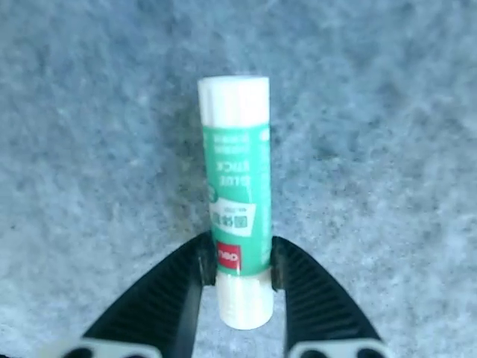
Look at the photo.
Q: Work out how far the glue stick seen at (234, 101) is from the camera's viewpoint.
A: 9.2 cm
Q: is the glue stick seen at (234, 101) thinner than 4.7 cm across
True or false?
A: True
